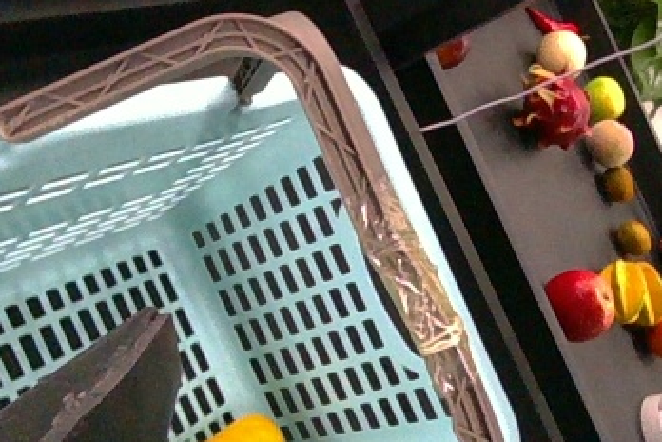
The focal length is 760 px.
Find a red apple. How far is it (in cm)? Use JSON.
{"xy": [583, 296], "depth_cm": 100.1}
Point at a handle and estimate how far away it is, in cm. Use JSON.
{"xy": [286, 39], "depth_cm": 25.6}
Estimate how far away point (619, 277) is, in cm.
119.1
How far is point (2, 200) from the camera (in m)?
0.315
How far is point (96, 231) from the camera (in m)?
0.488
